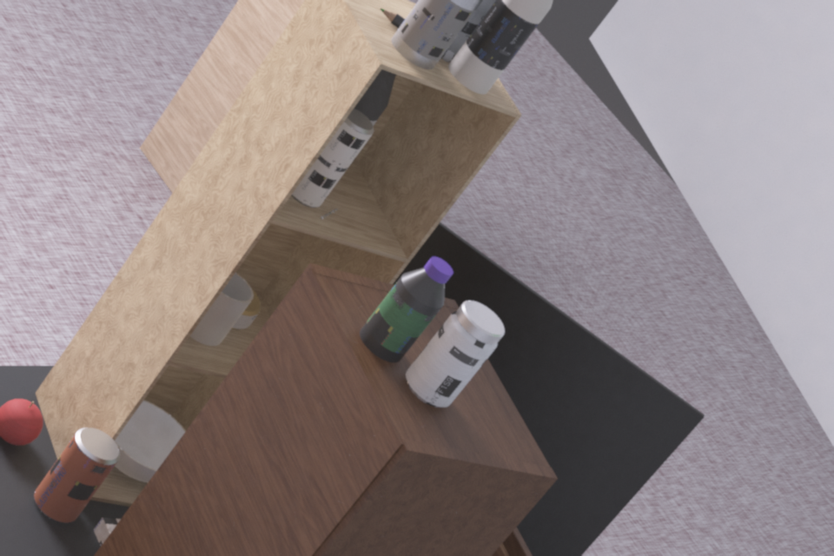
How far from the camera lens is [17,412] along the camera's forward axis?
281.2 centimetres

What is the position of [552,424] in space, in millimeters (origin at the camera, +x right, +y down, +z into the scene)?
(194, 210, 3001)

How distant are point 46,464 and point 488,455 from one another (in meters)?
0.787

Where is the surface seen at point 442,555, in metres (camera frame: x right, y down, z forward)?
(0.029, 0.319, 2.400)

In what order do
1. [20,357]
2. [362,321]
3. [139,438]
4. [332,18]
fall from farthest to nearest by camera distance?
[20,357] > [139,438] > [332,18] > [362,321]

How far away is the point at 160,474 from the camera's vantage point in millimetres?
2566

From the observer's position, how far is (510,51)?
2592 mm

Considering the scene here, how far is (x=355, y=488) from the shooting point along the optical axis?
2282 mm

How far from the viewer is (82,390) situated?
2867 millimetres

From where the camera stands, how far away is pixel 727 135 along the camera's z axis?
299.22 inches

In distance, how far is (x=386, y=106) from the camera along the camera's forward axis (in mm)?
2727

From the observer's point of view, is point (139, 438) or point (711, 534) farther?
point (711, 534)

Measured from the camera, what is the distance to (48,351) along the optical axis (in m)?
4.572

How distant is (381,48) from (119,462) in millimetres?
733

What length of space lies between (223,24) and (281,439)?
10.072 ft

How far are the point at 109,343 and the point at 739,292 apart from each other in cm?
471.0

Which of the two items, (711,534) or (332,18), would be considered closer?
(332,18)
